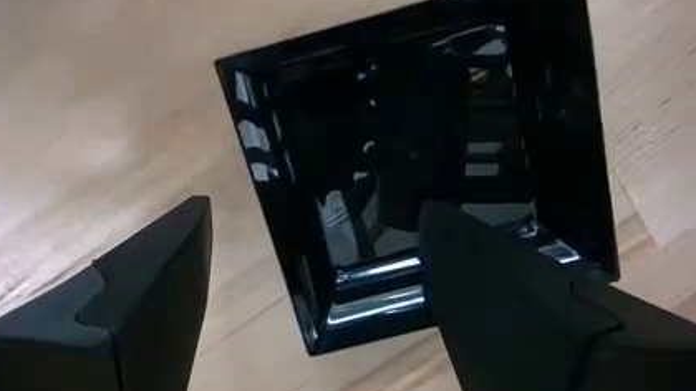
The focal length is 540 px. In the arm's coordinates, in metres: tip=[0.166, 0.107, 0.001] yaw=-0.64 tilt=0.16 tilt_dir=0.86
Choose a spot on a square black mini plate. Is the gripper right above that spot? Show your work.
Square black mini plate: at (423, 146)
Where the gripper would land: (324, 220)
Error right in the image ≈ 0.019 m
Error up in the image ≈ 0.016 m
Image right, in the arm's axes = (cos(yaw), sin(yaw)) = (cos(-0.64), sin(-0.64)) = (0.802, -0.597)
Image up, in the arm's axes = (-sin(yaw), cos(yaw)) = (0.597, 0.802)
Move = error right · image right + error up · image up = 0.019 · (0.802, -0.597) + 0.016 · (0.597, 0.802) = (0.025, 0.001) m
Target = tip + move = (0.166, 0.107) + (0.025, 0.001) = (0.191, 0.108) m
Distance to move = √(0.025² + 0.001²) = 0.025 m
Lined up (within 0.02 m)? 0.025 ≥ 0.02, so no
